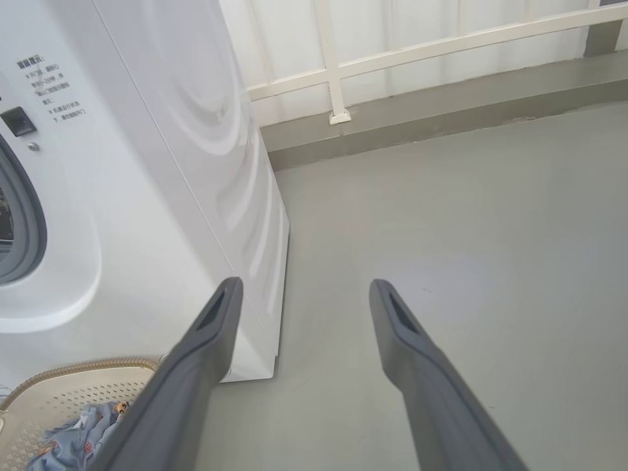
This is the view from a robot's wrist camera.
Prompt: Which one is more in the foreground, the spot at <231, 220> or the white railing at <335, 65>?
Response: spot at <231, 220>

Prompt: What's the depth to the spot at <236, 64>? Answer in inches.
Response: 22.4

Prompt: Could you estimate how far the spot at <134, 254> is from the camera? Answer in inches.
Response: 13.1

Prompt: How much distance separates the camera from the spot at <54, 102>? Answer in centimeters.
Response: 23.1

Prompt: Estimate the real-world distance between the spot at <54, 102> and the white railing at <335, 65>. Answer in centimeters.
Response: 91.6

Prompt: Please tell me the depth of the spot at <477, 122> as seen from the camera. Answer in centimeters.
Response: 99.6

